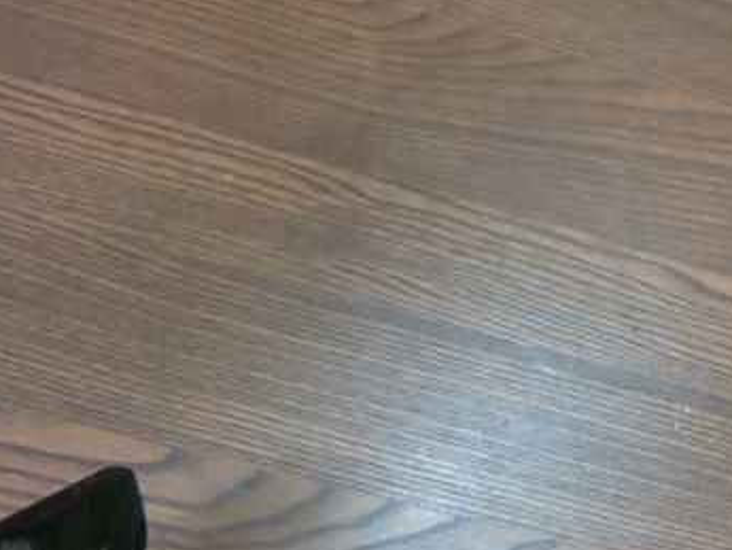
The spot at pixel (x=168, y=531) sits 32.4 cm from the camera.
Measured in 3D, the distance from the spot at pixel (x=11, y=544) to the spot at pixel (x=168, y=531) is 26.5 cm.
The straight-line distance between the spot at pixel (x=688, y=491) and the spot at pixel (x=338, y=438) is 18.1 cm.
